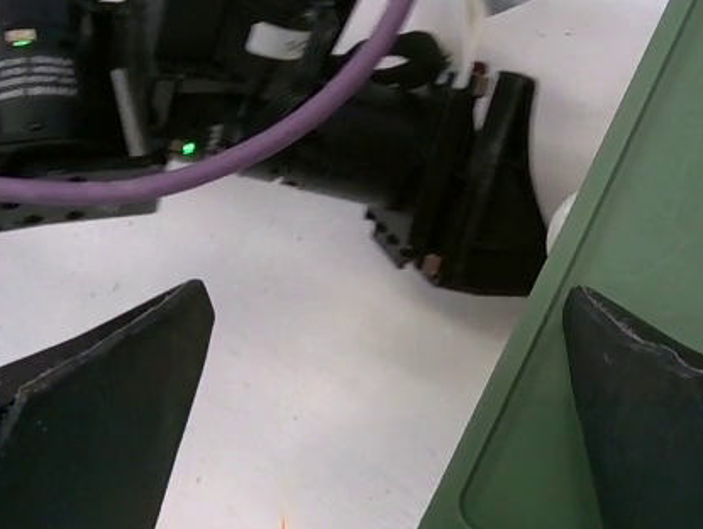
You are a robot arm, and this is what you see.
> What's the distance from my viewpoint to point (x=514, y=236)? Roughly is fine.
30 cm.
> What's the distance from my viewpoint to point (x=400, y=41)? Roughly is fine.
28 cm.
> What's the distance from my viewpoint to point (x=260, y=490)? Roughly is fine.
41 cm.
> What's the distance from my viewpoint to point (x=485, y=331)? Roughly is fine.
38 cm.
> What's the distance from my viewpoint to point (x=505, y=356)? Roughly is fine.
16 cm.
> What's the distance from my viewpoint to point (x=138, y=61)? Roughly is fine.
23 cm.
